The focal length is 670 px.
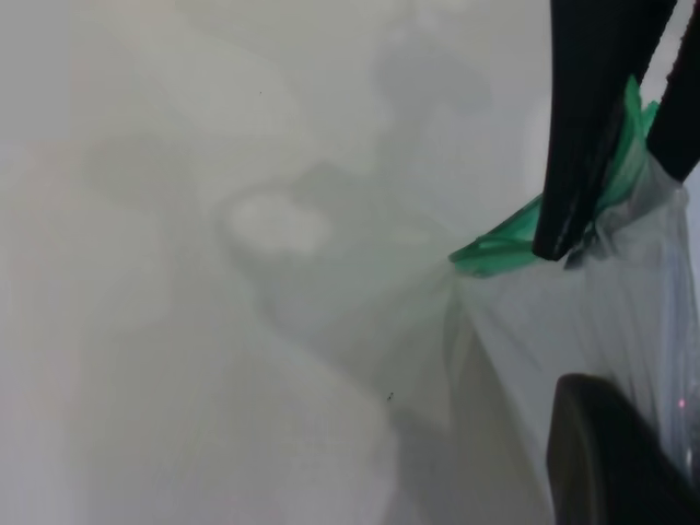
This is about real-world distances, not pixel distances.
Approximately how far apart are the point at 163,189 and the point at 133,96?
0.194 feet

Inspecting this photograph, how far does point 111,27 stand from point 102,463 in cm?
23.0

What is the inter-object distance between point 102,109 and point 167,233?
0.263ft

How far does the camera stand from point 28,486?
253mm

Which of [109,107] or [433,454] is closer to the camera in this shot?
[433,454]

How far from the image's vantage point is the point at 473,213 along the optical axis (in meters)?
0.33

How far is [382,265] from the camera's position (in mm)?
309

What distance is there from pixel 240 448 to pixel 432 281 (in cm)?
11.2

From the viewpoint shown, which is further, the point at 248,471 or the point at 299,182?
the point at 299,182

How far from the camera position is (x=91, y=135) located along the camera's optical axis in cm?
32.9

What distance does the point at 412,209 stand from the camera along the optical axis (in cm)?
32.5

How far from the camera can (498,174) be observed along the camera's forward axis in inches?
13.32

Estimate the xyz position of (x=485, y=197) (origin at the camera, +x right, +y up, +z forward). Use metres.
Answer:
(0.063, 0.036, 0.331)

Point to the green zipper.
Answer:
(498, 247)

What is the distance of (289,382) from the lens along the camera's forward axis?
0.918ft

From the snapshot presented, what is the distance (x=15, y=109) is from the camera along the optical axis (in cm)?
33.0

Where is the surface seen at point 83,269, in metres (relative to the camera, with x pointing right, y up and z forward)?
(-0.120, 0.000, 0.296)
